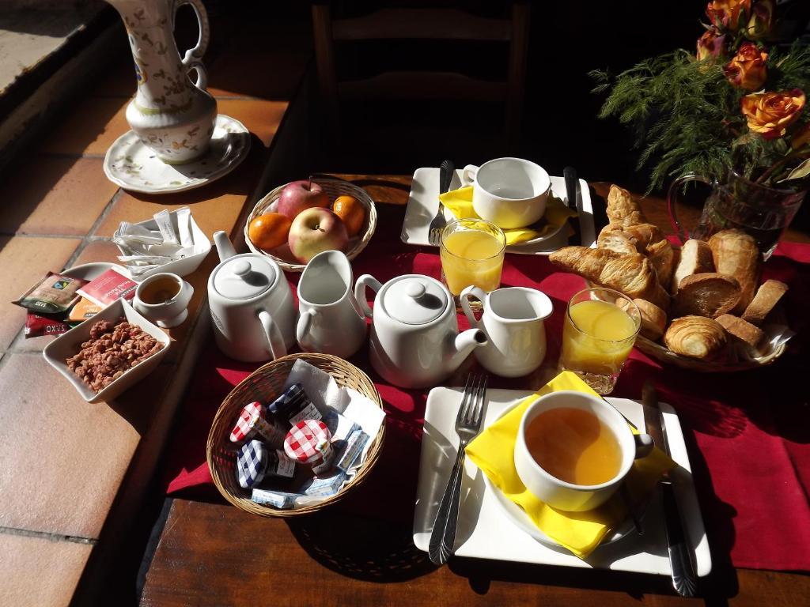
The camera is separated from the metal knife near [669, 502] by 66 centimeters.
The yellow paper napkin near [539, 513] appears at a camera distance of 64 centimeters.
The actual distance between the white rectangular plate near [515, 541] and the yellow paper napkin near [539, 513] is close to 3 centimeters.
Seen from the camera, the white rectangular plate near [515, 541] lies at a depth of 65 centimeters.
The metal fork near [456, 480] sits 68 centimeters from the camera.
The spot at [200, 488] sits 70 centimeters from the camera.
